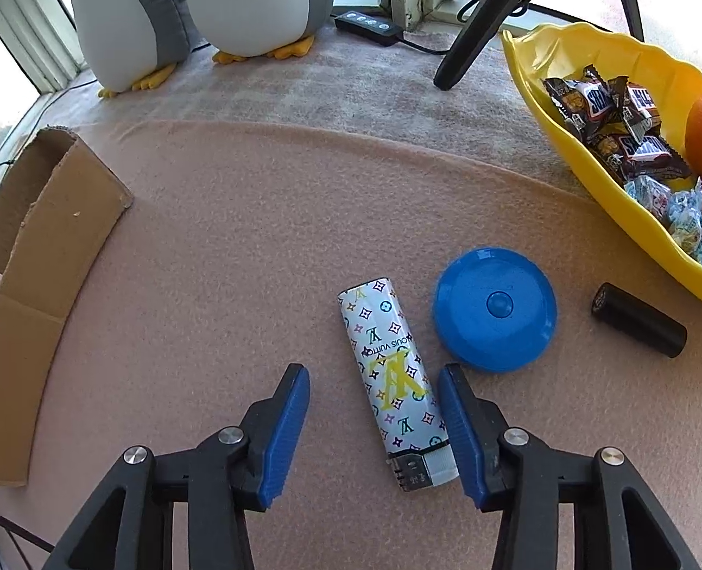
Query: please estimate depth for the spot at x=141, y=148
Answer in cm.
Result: 21.7 cm
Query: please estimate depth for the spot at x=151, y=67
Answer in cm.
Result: 25.4 cm
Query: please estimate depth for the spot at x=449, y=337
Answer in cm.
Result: 11.7 cm
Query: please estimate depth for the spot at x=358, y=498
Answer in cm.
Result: 11.0 cm
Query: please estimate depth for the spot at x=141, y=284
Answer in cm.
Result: 16.5 cm
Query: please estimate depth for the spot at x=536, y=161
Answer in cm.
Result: 15.5 cm
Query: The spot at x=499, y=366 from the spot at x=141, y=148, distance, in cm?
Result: 28.4 cm
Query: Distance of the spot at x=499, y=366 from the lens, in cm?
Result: 10.9 cm
